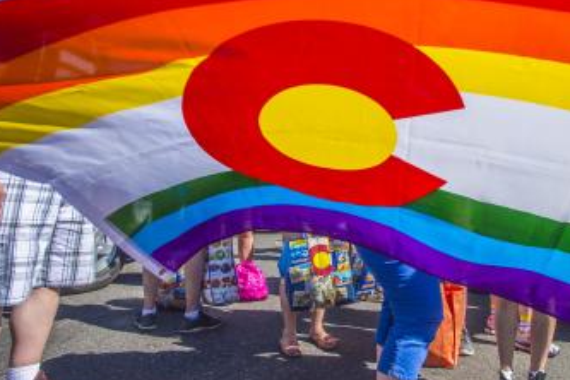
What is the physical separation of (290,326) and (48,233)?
1.49 metres

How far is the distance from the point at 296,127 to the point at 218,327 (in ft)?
8.34

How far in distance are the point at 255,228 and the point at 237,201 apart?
0.12 meters

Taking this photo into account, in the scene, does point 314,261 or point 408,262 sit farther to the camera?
point 314,261

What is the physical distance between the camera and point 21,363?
8.64 ft

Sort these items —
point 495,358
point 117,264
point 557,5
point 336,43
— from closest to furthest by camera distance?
point 557,5, point 336,43, point 495,358, point 117,264

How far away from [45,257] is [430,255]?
1.97 m

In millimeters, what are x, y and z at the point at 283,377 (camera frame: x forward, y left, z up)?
(2886, -10, -1094)

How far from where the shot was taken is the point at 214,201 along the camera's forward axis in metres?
1.75

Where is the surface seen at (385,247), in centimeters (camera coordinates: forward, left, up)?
(158, -35, -19)

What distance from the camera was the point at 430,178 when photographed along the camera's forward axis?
148 cm

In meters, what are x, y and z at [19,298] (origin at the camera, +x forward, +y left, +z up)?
(2.49, 1.20, -0.50)

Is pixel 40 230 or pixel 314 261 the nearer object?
pixel 40 230

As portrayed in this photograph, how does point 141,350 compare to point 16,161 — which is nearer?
point 16,161

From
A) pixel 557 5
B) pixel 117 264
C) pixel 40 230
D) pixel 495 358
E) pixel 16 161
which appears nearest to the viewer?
pixel 557 5

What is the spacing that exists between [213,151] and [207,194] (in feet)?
0.54

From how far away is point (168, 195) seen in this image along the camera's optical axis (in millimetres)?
1762

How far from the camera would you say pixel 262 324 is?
3.82m

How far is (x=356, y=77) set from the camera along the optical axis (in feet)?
4.70

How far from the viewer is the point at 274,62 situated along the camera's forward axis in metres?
1.48

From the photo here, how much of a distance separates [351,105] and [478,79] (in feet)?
1.30

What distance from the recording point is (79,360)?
3.28m

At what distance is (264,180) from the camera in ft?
5.52
